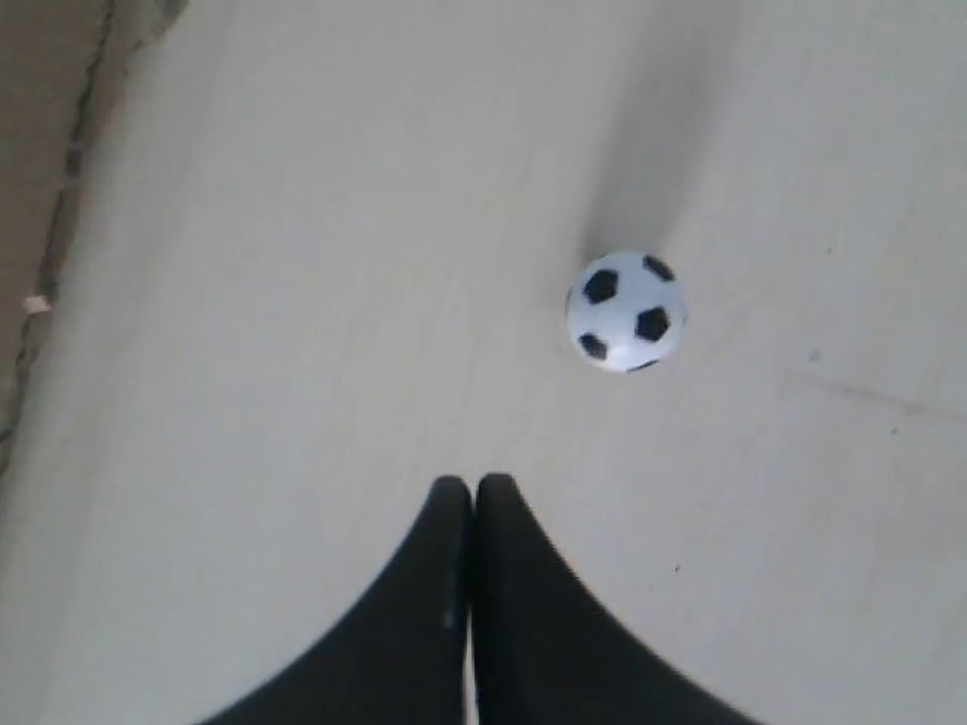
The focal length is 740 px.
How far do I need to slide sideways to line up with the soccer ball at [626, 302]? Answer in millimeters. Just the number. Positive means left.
-42

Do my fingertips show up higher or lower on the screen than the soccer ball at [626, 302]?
lower

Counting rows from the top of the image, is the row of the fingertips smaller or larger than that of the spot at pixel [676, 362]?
larger

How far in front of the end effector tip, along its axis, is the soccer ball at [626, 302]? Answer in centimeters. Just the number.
9.6

